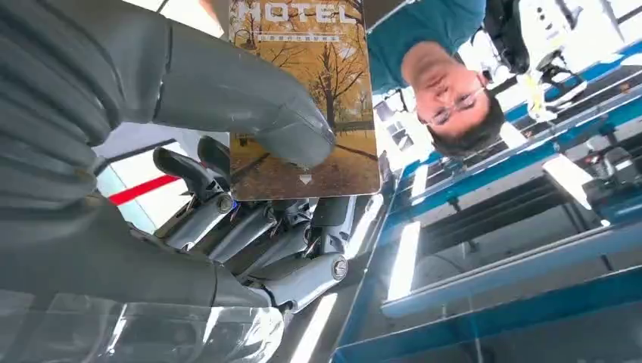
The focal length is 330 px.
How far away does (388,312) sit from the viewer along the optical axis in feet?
8.699

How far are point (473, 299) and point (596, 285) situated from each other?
2.539 feet

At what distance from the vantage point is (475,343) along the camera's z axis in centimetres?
228.7

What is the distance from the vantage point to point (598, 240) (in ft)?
7.168

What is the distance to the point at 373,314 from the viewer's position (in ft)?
9.046

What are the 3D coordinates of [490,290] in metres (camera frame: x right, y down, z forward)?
(1.273, 0.801, 2.460)

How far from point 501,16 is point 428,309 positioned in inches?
83.28

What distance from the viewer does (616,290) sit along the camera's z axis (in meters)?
1.974

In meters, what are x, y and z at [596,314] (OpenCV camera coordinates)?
(1.721, 0.821, 2.036)

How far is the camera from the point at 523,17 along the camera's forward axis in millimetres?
1859

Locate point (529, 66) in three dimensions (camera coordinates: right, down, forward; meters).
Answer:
(1.255, -0.714, 1.962)

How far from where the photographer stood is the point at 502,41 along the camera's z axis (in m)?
1.983

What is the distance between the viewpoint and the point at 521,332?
86.77 inches

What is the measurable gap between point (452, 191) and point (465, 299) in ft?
5.858

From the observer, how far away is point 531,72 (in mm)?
1993

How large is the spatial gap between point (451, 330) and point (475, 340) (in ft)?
0.607

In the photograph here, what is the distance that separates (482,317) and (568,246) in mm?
784

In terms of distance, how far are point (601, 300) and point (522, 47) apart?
1628 mm
